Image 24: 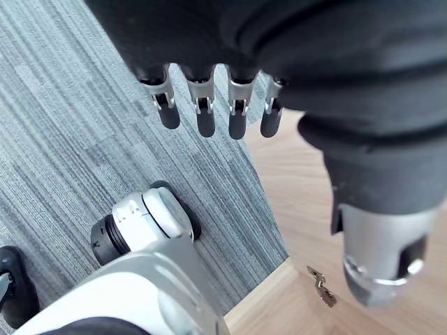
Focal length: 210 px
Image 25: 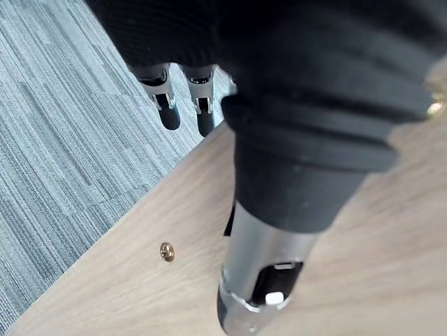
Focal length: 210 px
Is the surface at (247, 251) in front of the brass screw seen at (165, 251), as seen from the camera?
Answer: yes
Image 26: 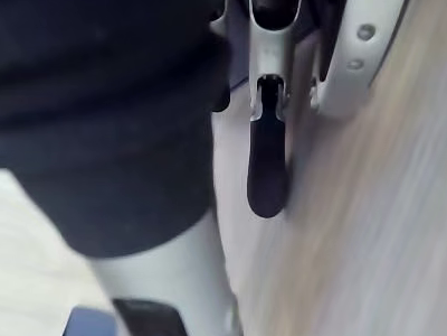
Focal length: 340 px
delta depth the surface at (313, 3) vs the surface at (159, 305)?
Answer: 4.8 centimetres
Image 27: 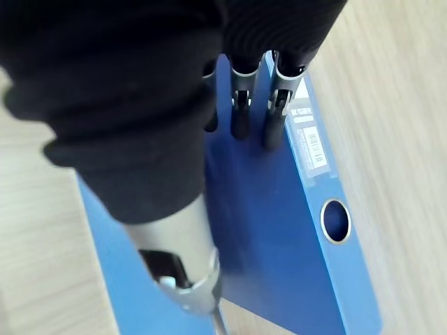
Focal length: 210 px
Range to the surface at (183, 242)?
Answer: 6.9 centimetres
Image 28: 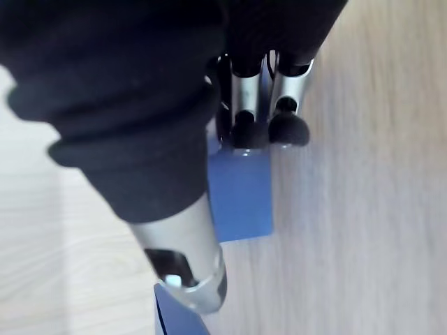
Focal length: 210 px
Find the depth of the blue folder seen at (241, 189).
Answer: 13.3 centimetres
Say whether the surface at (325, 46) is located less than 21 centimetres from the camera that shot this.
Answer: yes
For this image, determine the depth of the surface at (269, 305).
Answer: 14.3 centimetres
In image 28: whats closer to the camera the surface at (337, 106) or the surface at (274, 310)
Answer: the surface at (337, 106)
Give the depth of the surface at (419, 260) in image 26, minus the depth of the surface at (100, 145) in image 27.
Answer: 2.6 centimetres
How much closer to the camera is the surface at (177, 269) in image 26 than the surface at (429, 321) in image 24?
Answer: 21.8 centimetres
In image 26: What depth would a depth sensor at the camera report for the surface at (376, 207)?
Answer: 8.8 centimetres
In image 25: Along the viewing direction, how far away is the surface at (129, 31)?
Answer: 6.7 centimetres
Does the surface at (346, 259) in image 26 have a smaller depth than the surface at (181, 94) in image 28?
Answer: no
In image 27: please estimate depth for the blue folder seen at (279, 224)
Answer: 14.1 centimetres
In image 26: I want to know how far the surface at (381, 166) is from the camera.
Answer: 8.9 centimetres
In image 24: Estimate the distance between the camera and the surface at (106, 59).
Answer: 54.6 centimetres
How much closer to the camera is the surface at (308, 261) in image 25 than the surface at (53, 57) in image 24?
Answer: 43.9 centimetres
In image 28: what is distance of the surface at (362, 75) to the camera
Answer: 8.5 centimetres
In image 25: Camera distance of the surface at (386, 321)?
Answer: 7.3 centimetres
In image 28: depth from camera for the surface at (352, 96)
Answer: 8.9 centimetres
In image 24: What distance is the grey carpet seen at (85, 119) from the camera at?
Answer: 53.3 centimetres
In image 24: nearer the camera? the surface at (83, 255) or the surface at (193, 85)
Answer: the surface at (193, 85)
